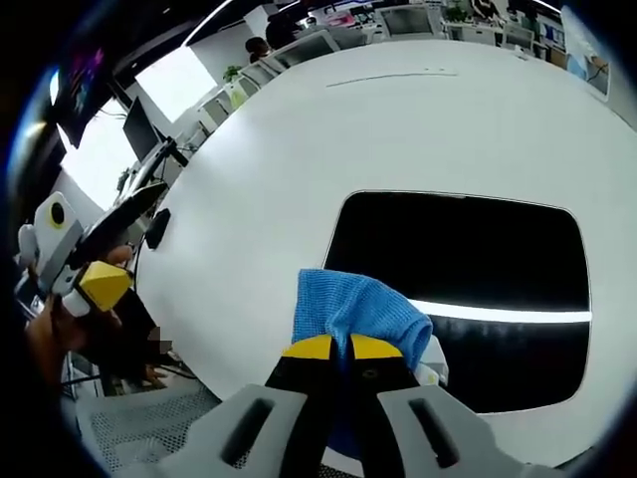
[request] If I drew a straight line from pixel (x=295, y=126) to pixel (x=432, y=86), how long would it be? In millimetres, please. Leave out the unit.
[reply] 259
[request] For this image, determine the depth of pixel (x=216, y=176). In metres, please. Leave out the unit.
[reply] 0.361
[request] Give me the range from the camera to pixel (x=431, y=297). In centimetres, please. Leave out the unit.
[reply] 12.4
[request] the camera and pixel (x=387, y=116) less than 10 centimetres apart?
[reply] no
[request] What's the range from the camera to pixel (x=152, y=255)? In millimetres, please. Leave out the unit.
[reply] 349
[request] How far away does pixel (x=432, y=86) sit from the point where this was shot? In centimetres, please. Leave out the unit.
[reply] 25.6
